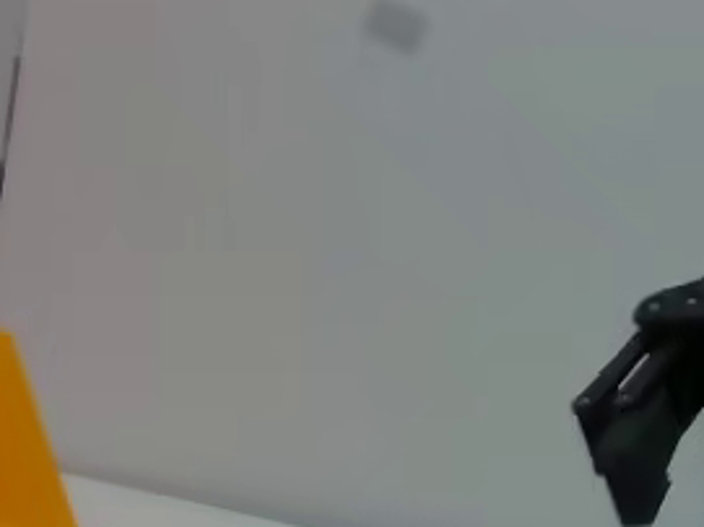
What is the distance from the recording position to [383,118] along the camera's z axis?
811 millimetres

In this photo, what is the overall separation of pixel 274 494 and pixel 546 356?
0.533ft

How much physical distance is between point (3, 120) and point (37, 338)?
0.12 m

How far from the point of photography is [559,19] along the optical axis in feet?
2.59

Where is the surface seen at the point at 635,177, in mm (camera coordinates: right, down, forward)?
(141, -43, 785)

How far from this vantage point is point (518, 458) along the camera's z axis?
803 mm

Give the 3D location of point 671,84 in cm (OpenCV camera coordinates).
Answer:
(15.7, -8.9, 77.9)

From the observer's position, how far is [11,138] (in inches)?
33.67

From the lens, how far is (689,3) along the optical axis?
2.546ft

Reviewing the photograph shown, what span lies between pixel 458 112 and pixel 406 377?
13.8 centimetres

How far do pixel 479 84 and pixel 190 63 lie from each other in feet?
0.49

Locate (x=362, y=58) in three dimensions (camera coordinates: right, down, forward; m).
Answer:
(0.006, -0.104, 0.813)

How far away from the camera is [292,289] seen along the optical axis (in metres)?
0.82

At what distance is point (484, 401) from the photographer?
80.5 cm

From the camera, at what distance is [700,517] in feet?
2.58

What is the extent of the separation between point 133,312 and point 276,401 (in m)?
0.09

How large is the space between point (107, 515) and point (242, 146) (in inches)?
7.88

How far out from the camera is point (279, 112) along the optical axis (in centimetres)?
82.3
